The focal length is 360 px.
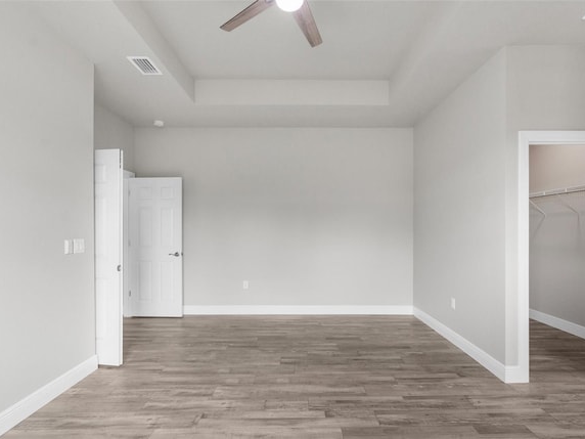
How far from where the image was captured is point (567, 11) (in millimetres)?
2484

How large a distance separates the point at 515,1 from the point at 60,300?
398cm

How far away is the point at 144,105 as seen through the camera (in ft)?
14.7

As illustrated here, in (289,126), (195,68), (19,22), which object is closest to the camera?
(19,22)

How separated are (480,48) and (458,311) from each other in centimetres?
259

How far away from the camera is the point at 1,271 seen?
2294 millimetres

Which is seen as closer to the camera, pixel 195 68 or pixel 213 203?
pixel 195 68

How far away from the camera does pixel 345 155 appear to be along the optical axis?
541cm

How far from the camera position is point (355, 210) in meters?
5.42

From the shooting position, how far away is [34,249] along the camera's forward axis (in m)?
2.57

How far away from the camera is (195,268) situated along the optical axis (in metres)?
5.40

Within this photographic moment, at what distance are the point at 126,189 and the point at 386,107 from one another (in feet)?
12.5

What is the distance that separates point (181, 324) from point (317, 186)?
2.73m

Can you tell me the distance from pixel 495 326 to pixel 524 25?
2.44 meters

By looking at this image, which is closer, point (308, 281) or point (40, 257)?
point (40, 257)

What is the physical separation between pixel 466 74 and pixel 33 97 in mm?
3755

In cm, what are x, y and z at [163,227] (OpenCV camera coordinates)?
(-188, 12, 527)

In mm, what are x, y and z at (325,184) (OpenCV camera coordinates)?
(506, -527, 5416)

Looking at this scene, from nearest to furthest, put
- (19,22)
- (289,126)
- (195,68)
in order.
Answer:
1. (19,22)
2. (195,68)
3. (289,126)

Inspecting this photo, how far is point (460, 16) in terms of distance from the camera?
257 centimetres

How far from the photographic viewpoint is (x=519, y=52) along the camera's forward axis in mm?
2954

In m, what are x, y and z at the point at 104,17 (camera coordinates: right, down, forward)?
(-1.36, -1.46, 2.62)

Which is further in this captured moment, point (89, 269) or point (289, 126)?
point (289, 126)
